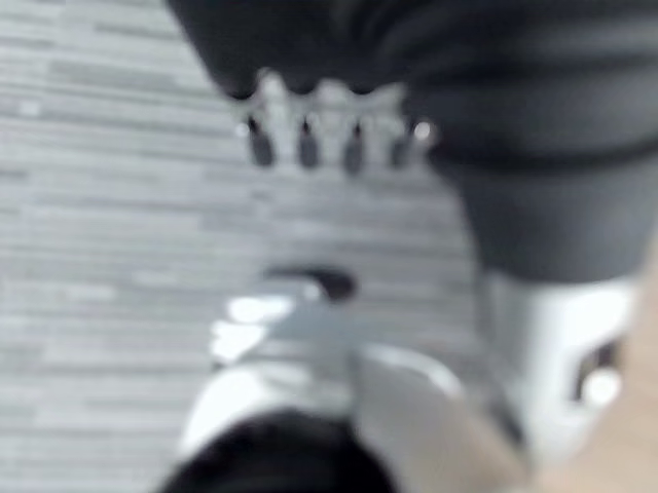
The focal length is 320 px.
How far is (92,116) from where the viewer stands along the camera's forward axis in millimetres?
529

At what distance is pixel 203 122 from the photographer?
0.555 metres

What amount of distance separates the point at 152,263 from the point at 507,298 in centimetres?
56.3

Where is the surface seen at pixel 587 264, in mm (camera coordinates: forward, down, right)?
(81, 0, 63)

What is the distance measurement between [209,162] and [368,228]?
0.974 ft

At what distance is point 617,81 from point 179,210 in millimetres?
584

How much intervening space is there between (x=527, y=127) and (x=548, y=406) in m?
0.181

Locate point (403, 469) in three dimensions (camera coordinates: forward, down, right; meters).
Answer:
(0.129, 0.082, 0.027)

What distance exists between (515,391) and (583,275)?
0.403ft

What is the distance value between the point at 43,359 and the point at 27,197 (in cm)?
26.3

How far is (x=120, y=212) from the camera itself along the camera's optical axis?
53.1 cm

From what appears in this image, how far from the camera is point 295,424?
13.7 cm

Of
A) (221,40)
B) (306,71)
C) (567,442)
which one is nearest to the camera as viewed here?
(221,40)

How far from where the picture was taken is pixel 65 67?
52.7 cm

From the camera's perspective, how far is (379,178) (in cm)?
57.4

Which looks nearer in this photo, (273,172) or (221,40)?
(221,40)

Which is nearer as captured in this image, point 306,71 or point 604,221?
point 604,221

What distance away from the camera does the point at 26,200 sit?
511 millimetres

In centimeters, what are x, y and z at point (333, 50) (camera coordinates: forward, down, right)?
(8.1, -5.4, -0.1)

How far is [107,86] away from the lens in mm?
535

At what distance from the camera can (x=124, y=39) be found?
1.783 ft

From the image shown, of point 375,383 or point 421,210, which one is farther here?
point 421,210

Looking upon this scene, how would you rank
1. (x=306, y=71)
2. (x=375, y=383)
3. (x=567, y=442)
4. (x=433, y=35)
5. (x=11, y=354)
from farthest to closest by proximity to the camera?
(x=11, y=354) → (x=567, y=442) → (x=375, y=383) → (x=306, y=71) → (x=433, y=35)
